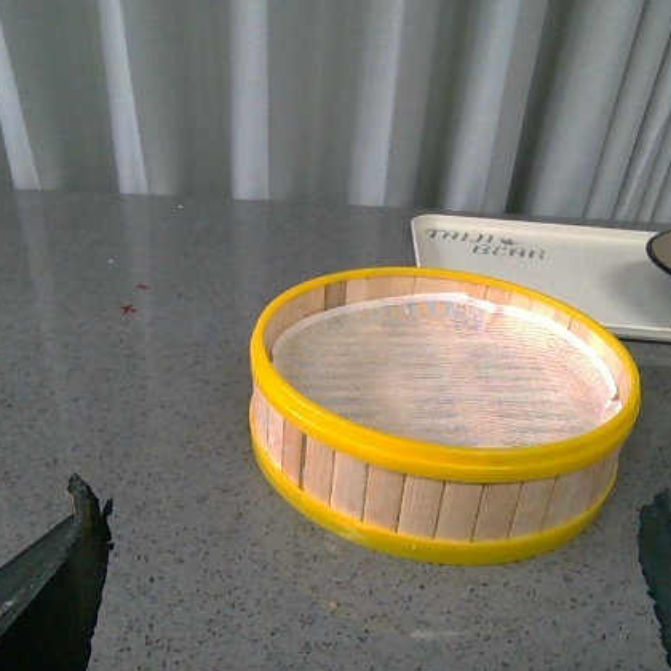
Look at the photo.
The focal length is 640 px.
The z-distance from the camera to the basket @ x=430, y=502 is 29 cm.
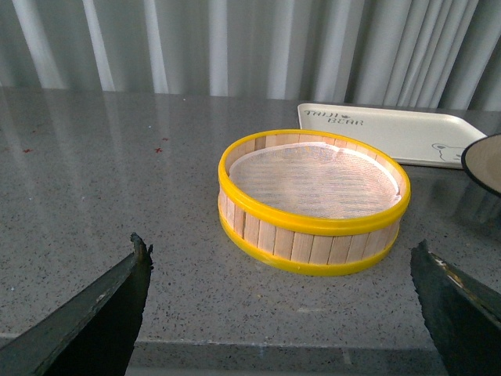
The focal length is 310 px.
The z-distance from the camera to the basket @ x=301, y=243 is 29 cm.
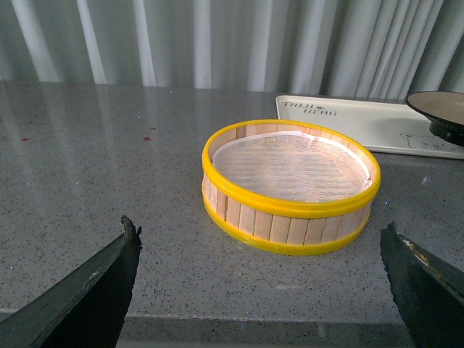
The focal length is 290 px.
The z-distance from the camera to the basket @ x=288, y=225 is 28 cm.
